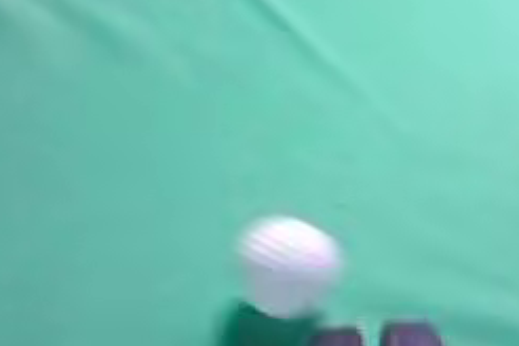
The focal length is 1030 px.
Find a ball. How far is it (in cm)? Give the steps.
Location: (287, 256)
Edge pixels: (290, 218), (290, 317)
Apparent size = 317 − 218 = 99 px
Actual size ≈ 3.9 cm
Distance = focal length × actual size ÷ apparent size = 1030 × 3.9 ÷ 99 = 40.6 cm
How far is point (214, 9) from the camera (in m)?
0.596
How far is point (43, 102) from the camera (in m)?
0.535
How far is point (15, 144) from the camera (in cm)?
51.1
